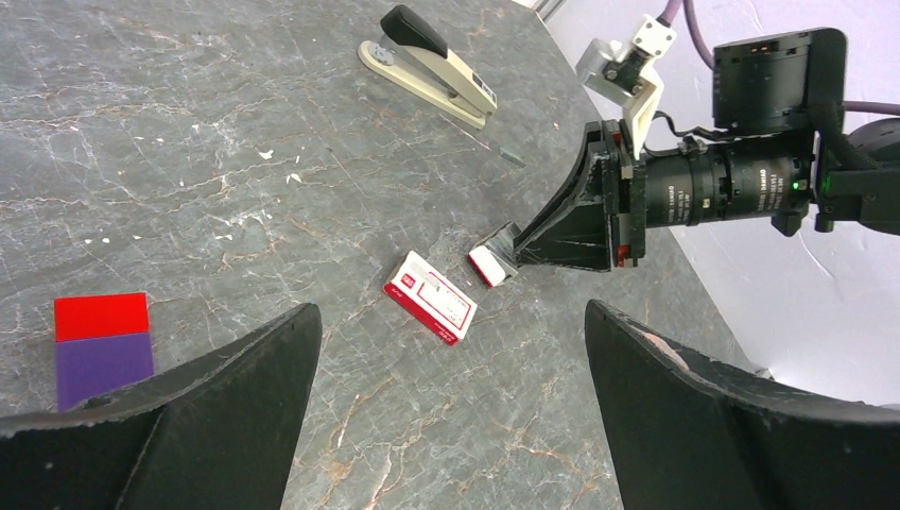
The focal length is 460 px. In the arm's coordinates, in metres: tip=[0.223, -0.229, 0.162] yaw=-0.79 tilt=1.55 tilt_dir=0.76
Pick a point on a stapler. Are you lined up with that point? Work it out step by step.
Stapler: at (411, 48)
Where the gripper would land, going straight down: (291, 432)
Error right in the picture ≈ 0.022 m
Error up in the picture ≈ 0.344 m
Picture right, in the arm's axes = (cos(yaw), sin(yaw)) = (cos(-0.79), sin(-0.79)) = (0.704, -0.710)
Picture up, in the arm's axes = (-sin(yaw), cos(yaw)) = (0.710, 0.704)
Move = error right × picture right + error up × picture up = 0.022 × (0.704, -0.710) + 0.344 × (0.710, 0.704) = (0.260, 0.227) m
Goal = tip + move = (0.223, -0.229) + (0.260, 0.227) = (0.483, -0.002) m
Length of the move = √(0.260² + 0.227²) = 0.345 m
Lined up (within 0.02 m)? 0.345 ≥ 0.02, so no
